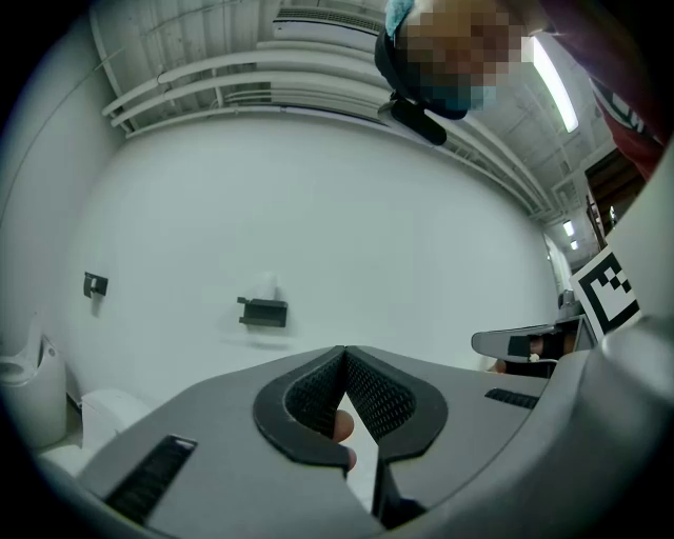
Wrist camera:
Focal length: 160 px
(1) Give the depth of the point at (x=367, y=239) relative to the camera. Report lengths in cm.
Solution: ~75.2 cm
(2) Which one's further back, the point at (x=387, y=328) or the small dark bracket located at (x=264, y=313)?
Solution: the point at (x=387, y=328)
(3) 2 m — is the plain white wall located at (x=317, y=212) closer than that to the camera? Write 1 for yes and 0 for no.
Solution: 1
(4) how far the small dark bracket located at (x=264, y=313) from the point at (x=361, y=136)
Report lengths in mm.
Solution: ~1387 mm
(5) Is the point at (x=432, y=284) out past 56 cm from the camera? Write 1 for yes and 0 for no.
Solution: 1
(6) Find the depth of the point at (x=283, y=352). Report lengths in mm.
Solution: ~530 mm
